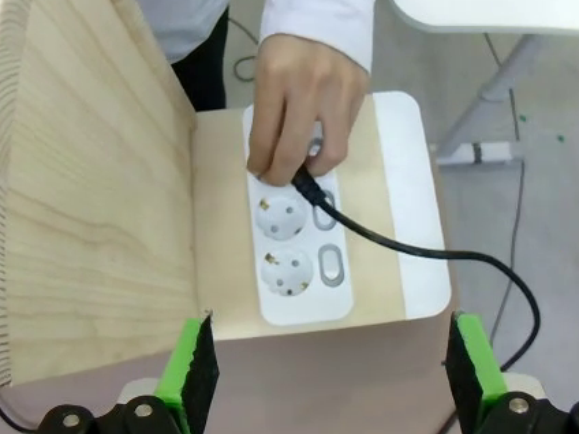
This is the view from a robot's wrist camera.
So how far away from us is the point at x=56, y=198 in this picture, in millimeters? Format: JSON

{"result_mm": 169}

how far away is the point at x=373, y=354 from the camera in this shot
I need it in millimeters. Format: JSON

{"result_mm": 432}

From the viewpoint of this shot, is the point at x=466, y=0 under 330 mm away? Format: JSON

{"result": false}

How far apart are the point at x=538, y=18 and the point at x=492, y=244 in real space, point to point, in millimeters? Format: JSON

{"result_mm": 936}

Give me the depth of the point at x=492, y=244. I need it in millimeters. Format: JSON

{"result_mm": 1337}

Am I right that the point at x=411, y=231 is closer to the camera than the point at x=486, y=227, or not? Format: JSON

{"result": true}

